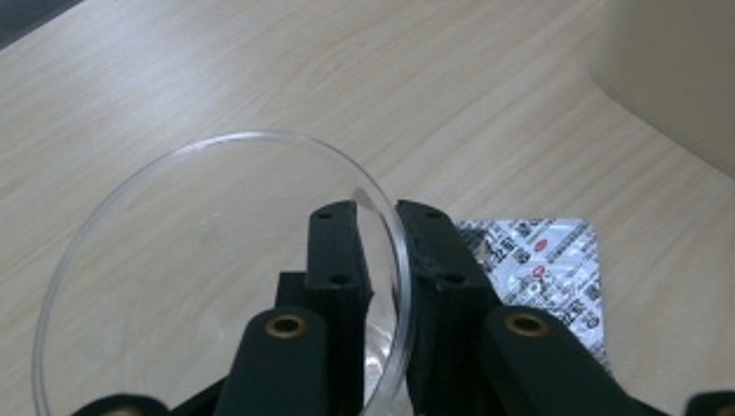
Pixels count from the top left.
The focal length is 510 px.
### Depth order question: does pixel (663, 365) come after pixel (614, 88) going away from the camera?
No

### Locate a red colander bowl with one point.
Not in frame

### Give a pixel on a blister pack, and its distance along the optical axis in centimetres.
(545, 271), 16.4 cm

